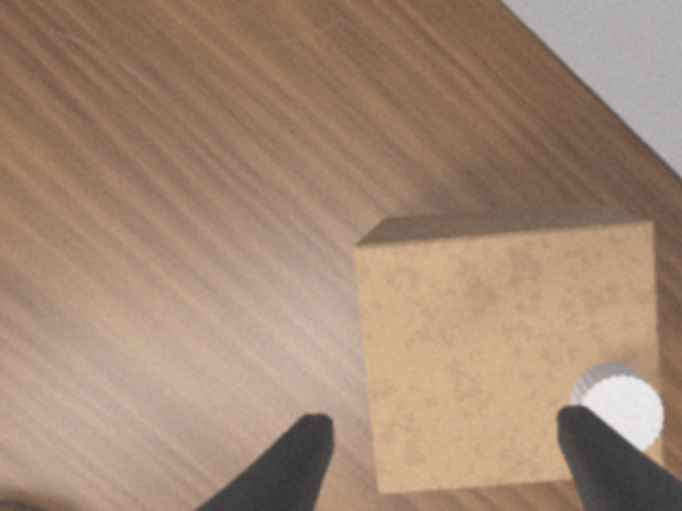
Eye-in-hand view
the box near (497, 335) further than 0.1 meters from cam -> Yep
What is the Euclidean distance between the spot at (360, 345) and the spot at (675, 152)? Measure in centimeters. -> roughly 86.9 centimeters
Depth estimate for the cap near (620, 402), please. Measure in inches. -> That's 5.8 inches.
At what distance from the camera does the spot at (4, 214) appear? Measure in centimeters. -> 25.8 centimeters, roughly.
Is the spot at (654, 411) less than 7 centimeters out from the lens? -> Nope
